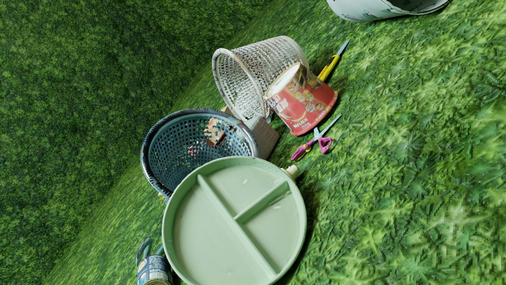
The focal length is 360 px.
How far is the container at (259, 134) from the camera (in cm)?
87.3
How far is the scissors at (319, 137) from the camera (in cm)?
71.3
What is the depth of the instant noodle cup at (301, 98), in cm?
79.6
